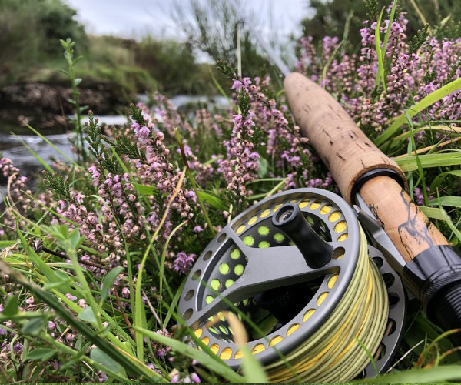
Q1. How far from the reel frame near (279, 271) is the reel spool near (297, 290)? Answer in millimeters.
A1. Approximately 16 mm.

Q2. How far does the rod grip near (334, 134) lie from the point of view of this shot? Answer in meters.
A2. Maybe 0.361 m.

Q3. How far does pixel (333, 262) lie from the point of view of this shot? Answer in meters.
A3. Somewhere near 0.284 m.

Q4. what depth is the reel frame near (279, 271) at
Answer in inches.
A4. Around 11.7 in.

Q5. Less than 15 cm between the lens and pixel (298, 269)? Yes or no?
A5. No

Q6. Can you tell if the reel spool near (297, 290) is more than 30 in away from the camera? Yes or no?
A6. No

